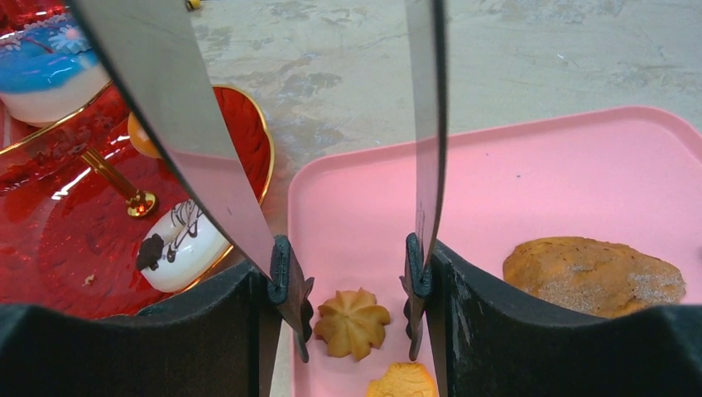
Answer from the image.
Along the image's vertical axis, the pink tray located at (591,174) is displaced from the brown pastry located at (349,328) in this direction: up.
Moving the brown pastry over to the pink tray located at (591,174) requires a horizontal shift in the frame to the right.
